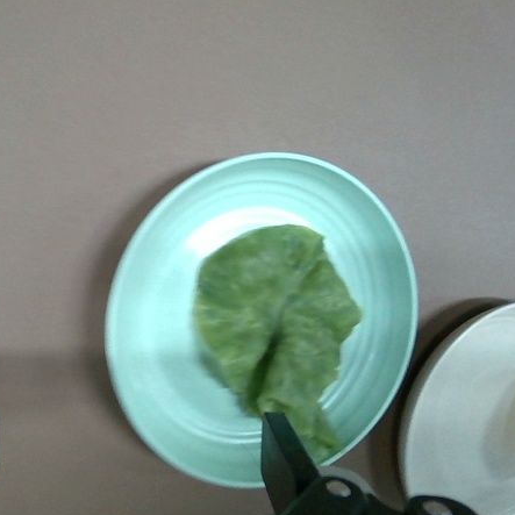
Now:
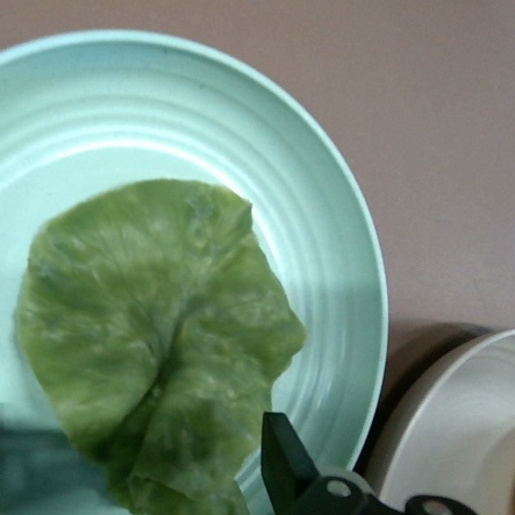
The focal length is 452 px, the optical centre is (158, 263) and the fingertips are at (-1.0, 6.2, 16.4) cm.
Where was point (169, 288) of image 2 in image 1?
[275, 291]
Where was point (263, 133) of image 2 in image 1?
[330, 191]
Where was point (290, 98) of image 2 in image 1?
[344, 172]
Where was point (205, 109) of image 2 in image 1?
[294, 182]
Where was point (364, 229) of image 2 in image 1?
[399, 245]
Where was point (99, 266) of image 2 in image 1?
[235, 282]
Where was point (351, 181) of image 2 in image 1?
[387, 216]
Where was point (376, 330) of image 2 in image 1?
[408, 310]
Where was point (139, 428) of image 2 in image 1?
[263, 371]
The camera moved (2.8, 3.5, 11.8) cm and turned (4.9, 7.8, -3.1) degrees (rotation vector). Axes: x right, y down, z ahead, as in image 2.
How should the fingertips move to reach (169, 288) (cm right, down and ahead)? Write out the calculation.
Same point in image 1: (275, 291)
Lens distortion: small
Corrected for the turn = (275, 291) rotated by (-4.9, -7.8, 3.1) degrees = (209, 334)
Disparity in y = 334 − 288 = 46 px
Pixels from centre = 334 − 263 = 71 px
Depth = (focal length × move down − pixels from centre × move ahead) ÷ disparity = (452 × 3.5 − 71 × 11.8) ÷ 46 = (1582 − 837.8) ÷ 46 = 744.2 ÷ 46 = 16.2 cm
Right of the camera = (x − centre x) × depth ÷ focal length = (169 − 158) × 16.2 ÷ 452 = 0.4 cm
Down from the camera = (y − centre y) × depth ÷ focal length = (288 − 263) × 16.2 ÷ 452 = 0.9 cm
From the fingertips = (right, down, depth) − fingertips = (0.4, 0.9, 16.2) − (-1.0, 6.2, 16.4) = (1.4, -5.3, -0.2) cm
Between the fingers? no
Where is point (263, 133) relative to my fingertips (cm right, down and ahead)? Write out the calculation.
Same point in image 1: (330, 191)
Lens distortion: small
Corrected for the turn = (330, 191) rotated by (-4.9, -7.8, 3.1) degrees = (264, 240)
Disparity in y = 240 − 133 = 107 px
Pixels from centre = 240 − 263 = -23 px
Depth = (focal length × move down − pixels from centre × move ahead) ÷ disparity = (452 × 3.5 − (-23) × 11.8) ÷ 107 = (1582 − (-271.4)) ÷ 107 = 1853.4 ÷ 107 = 17.3 cm
Right of the camera = (x − centre x) × depth ÷ focal length = (263 − 158) × 17.3 ÷ 452 = 4.0 cm
Down from the camera = (y − centre y) × depth ÷ focal length = (133 − 263) × 17.3 ÷ 452 = -5.0 cm
From the fingertips = (right, down, depth) − fingertips = (4.0, -5.0, 17.3) − (-1.0, 6.2, 16.4) = (5.0, -11.2, 0.9) cm
Between the fingers? no
